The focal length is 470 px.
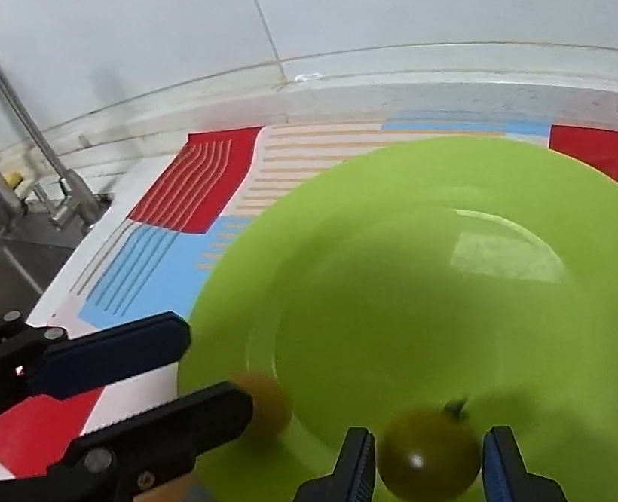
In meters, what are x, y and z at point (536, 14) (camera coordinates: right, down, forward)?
(0.113, -0.134, 0.207)

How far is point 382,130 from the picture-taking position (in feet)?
0.934

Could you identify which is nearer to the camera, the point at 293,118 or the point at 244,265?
the point at 244,265

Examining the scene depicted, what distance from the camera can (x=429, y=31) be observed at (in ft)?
0.818

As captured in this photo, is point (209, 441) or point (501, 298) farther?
point (501, 298)

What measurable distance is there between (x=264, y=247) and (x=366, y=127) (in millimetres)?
110

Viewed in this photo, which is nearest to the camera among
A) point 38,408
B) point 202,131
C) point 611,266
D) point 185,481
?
point 611,266

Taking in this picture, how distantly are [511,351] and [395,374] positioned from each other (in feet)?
0.152

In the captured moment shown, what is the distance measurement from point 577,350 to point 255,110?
282 mm

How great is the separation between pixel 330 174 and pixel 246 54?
5.60 inches

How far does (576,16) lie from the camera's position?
195 millimetres

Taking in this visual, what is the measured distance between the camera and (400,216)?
9.09 inches

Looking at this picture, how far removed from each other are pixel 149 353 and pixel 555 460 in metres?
0.139

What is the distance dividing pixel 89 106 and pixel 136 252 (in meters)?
0.266

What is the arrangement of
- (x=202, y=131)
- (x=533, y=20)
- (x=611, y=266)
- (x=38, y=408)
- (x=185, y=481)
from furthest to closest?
1. (x=202, y=131)
2. (x=38, y=408)
3. (x=533, y=20)
4. (x=185, y=481)
5. (x=611, y=266)

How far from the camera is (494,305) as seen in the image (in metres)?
0.178

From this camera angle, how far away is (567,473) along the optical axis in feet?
0.370

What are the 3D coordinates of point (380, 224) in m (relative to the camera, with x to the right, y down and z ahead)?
(0.036, -0.013, 0.233)

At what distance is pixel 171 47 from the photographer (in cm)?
35.6

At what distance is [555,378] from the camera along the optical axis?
0.474 feet

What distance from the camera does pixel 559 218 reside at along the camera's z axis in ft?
0.613

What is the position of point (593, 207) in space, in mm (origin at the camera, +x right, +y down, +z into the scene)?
(124, -23, 178)

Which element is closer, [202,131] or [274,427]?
[274,427]
